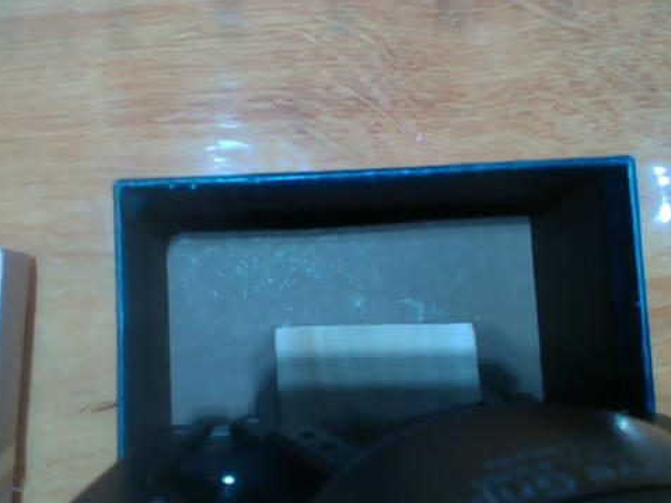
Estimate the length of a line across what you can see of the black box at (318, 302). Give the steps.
True size ≈ 14.6 cm
Endpoints: (118, 317), (643, 279)
Apparent size = √((643 - 118)² + (317 - 279)²) = 526 px
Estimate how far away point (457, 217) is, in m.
0.245
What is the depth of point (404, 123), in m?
0.257
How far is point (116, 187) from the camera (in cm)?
17.7
